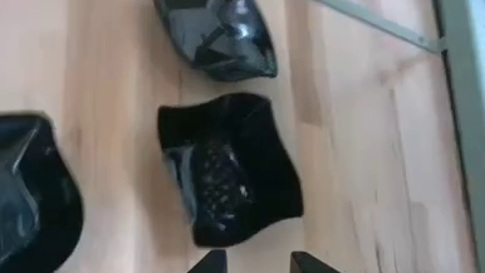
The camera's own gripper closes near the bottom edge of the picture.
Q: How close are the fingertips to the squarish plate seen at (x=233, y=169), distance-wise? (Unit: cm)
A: 16.2 centimeters
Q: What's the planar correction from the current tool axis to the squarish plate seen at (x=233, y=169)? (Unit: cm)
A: left by 0.3 centimeters; down by 2.1 centimeters
